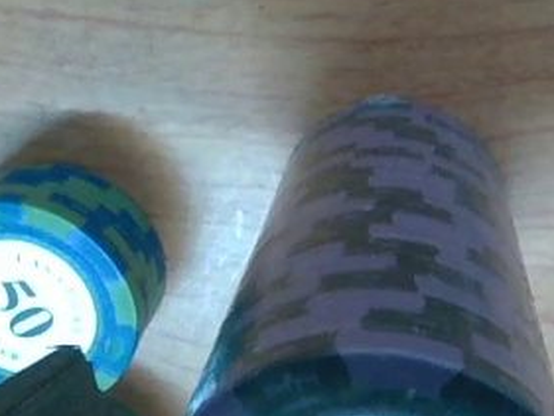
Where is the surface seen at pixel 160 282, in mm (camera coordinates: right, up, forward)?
(-20, -13, 147)

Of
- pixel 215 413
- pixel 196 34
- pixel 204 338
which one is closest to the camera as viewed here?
pixel 215 413

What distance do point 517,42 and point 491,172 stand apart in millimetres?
22

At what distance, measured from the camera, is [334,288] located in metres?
0.080

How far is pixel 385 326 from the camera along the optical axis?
0.240 ft

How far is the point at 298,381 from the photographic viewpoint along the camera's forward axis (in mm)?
72

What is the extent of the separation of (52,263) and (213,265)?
0.029 meters

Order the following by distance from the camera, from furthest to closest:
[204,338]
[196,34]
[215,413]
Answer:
[204,338], [196,34], [215,413]

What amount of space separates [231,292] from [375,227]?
65mm

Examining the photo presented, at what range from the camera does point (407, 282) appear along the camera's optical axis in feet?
0.260

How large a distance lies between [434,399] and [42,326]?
0.087 metres

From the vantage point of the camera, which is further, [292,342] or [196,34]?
[196,34]

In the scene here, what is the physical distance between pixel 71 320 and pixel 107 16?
0.051 m

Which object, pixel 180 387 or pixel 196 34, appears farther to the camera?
pixel 180 387

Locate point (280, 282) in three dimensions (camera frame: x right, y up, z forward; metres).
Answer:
(0.001, -0.008, 0.086)

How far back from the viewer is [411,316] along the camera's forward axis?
2.92 inches

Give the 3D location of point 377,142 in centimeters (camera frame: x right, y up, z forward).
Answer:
(1.5, 0.9, 11.1)

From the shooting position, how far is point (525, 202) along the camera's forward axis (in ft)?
0.432

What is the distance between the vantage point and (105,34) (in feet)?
0.436

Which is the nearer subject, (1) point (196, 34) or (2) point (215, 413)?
(2) point (215, 413)

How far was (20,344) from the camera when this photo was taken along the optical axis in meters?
0.141

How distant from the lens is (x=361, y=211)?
9.3 cm
